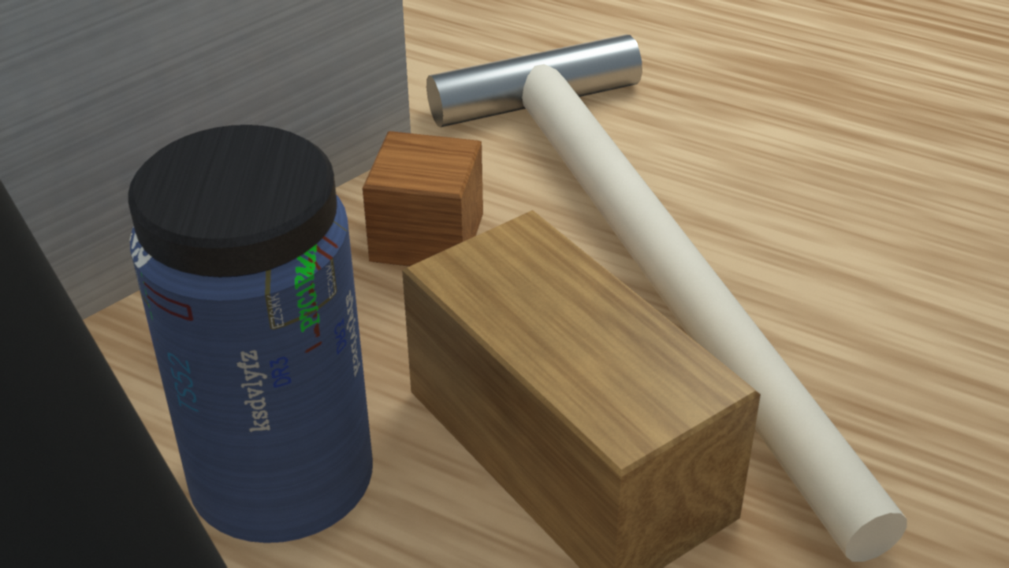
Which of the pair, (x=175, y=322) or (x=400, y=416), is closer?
(x=175, y=322)

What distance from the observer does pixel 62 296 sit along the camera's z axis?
242mm

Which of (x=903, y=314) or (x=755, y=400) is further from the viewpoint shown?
(x=903, y=314)

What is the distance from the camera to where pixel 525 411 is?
464mm

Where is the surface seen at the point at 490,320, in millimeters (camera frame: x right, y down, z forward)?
(-5, 13, 479)

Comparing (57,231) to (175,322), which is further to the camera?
(57,231)

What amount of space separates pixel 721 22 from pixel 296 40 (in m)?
0.283

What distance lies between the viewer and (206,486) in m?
0.471

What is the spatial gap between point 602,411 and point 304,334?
0.101m

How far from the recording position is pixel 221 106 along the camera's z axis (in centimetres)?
57.8

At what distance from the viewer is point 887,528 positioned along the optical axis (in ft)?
1.546

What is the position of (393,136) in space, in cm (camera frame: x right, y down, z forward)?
(-5.0, -6.7, 60.8)

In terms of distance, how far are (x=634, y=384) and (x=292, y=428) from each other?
11.5 cm

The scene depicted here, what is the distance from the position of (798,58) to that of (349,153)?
260 millimetres

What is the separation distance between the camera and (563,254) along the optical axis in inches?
19.95

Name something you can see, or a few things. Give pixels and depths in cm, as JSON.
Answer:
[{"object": "cube", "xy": [422, 196], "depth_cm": 57.8}, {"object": "hammer", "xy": [678, 270], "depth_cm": 56.6}]

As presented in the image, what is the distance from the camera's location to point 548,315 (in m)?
0.481

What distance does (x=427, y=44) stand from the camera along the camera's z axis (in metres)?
0.753
